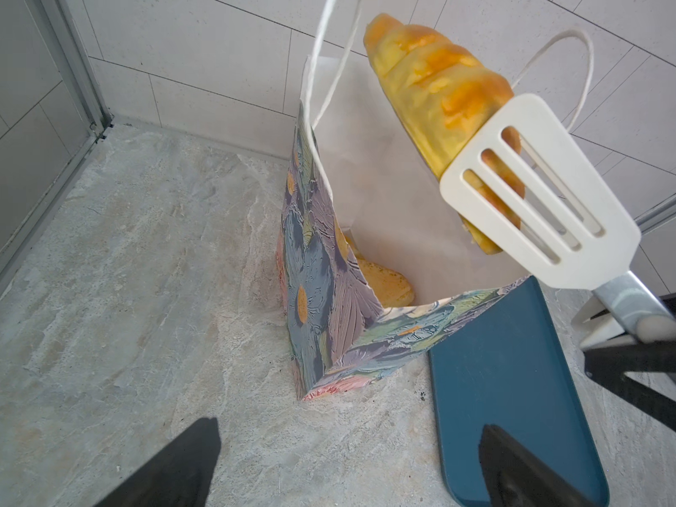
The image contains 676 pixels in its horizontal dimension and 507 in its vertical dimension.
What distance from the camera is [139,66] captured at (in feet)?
1.56

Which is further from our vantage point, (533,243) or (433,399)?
(433,399)

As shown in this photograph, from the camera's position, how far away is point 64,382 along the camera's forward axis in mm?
303

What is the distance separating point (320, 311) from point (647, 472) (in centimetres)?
62.6

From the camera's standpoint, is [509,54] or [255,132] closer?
[509,54]

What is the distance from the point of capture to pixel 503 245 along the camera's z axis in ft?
0.47

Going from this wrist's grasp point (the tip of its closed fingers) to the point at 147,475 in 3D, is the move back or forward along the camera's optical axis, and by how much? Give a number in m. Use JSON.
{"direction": "back", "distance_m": 0.027}

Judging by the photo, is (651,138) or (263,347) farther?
(651,138)

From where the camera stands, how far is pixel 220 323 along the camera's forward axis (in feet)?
1.23

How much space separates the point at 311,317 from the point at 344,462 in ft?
0.68

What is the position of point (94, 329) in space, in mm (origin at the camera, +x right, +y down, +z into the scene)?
(-278, 82, 335)

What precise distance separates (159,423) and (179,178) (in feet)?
1.11

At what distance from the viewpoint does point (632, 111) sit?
19.55 inches

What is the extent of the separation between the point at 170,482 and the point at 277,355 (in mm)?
319

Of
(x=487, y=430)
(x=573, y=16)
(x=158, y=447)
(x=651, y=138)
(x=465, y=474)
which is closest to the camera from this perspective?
(x=487, y=430)

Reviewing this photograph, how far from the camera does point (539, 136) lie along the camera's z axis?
0.12 metres

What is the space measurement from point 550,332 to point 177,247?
671mm

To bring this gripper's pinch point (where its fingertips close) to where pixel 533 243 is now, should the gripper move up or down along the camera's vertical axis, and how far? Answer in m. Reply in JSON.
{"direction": "up", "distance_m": 0.060}

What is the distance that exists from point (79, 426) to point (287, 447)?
8.19 inches

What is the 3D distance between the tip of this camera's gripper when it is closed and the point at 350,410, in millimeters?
298

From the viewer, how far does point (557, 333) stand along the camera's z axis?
53.2cm

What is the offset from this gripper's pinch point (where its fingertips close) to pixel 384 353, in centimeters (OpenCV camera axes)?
(3.2, 1.7, 12.2)

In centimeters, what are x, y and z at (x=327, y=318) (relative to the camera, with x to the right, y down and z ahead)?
(-0.7, 4.3, 19.4)

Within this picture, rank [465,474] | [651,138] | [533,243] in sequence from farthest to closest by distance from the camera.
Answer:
[651,138], [465,474], [533,243]

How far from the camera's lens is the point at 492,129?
12.0 cm

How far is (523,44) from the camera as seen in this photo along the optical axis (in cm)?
43.2

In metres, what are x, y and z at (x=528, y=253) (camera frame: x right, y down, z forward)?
(0.098, 0.001, 0.142)
